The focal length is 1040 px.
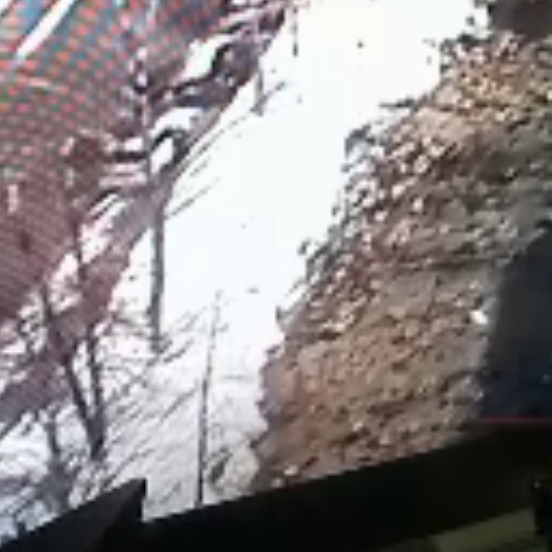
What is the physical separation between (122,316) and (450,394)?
0.10m

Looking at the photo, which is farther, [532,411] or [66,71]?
[532,411]

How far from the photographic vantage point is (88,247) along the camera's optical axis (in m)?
0.24

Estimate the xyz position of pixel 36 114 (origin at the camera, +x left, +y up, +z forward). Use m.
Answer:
(0.052, 0.035, 0.228)

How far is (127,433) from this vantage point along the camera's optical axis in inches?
10.54

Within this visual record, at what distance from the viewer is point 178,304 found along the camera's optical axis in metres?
0.26

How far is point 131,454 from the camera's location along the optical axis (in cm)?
27.1

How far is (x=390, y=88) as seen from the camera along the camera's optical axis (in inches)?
10.04

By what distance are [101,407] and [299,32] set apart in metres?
0.10

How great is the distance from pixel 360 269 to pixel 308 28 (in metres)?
0.07

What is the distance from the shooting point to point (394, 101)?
25.7 cm

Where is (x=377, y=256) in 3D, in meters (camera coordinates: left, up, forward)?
(-0.027, 0.005, 0.273)

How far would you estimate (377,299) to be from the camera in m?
0.28

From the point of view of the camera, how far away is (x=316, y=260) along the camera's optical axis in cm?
26.7

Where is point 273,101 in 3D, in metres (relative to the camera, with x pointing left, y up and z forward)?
(0.000, 0.041, 0.246)

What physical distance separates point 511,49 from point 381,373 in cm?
9.3

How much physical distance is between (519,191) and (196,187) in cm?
9.1

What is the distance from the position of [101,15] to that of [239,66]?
0.109 ft

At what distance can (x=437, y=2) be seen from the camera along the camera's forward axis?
25.1cm
